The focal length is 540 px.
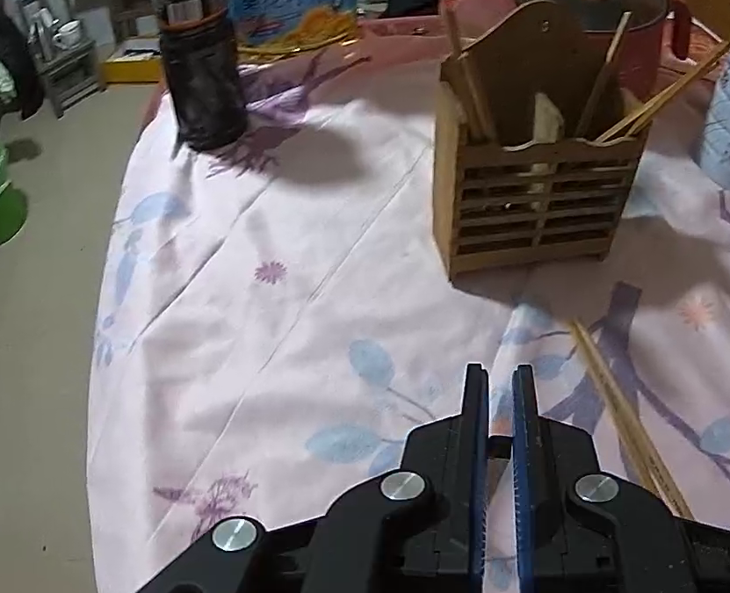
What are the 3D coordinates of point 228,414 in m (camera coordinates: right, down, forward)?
(-0.096, 0.080, 0.360)

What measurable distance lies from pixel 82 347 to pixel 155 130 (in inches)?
37.71

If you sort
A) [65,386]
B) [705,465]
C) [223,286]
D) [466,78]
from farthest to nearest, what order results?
[65,386]
[223,286]
[705,465]
[466,78]

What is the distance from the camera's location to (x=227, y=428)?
0.354 m

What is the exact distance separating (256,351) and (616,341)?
0.880 ft

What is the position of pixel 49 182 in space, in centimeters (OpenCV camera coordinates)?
(-118.5, -36.8, 171.3)

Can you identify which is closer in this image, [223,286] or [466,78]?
[466,78]

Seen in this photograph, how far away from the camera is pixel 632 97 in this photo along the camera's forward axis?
34.3cm

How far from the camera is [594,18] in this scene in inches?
17.41

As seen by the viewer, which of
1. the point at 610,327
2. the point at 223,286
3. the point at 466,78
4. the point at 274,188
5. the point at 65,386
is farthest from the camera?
the point at 65,386

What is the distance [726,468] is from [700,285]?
6.69 inches

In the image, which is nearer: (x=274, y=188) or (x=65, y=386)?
(x=274, y=188)

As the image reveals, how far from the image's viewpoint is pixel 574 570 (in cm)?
6.4

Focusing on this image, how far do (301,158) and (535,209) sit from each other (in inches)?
9.79

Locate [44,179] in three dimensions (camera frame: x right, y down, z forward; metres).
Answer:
(-1.222, -0.381, 1.725)

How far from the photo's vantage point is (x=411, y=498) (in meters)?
0.078

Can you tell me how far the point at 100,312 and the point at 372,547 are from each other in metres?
0.428

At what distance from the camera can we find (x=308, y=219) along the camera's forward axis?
47.1 centimetres

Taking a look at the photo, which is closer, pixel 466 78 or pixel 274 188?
pixel 466 78

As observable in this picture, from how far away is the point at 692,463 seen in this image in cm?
31.0

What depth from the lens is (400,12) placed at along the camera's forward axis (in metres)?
1.207

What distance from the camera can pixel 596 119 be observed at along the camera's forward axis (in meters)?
0.371

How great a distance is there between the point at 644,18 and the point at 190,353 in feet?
1.680
